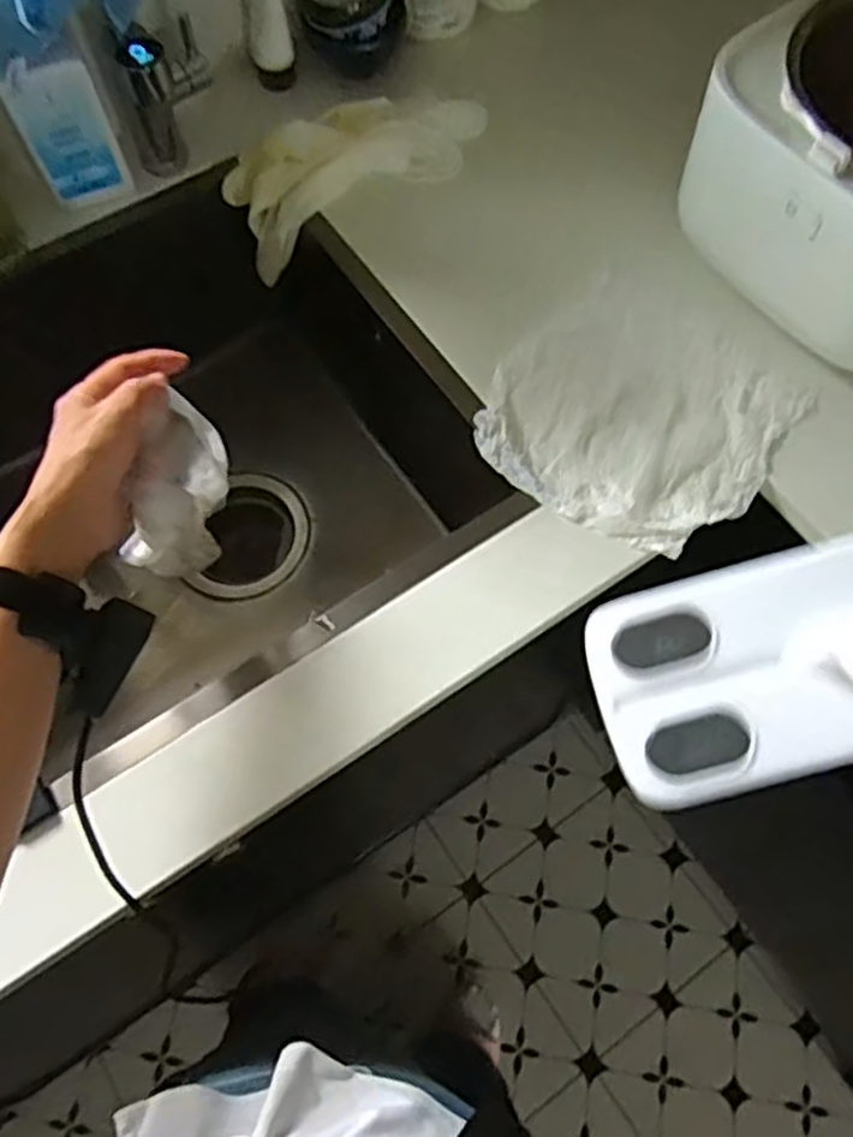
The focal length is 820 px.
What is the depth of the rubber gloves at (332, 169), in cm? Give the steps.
Edges: (256, 248), (485, 109)
Actual span ≈ 24.7 cm
Span in the image = √((485 − 256)² + (248 − 109)²) = 268 px
Distance from the camera = focal length × actual span ÷ span in the image = 820 × 24.7 ÷ 268 = 75.6 cm
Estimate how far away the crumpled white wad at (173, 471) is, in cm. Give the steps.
Edges: (190, 402), (156, 576)
Actual span ≈ 12.7 cm
Span in the image = √((190 − 156)² + (576 − 402)²) = 177 px
Distance from the camera = focal length × actual span ÷ span in the image = 820 × 12.7 ÷ 177 = 58.8 cm
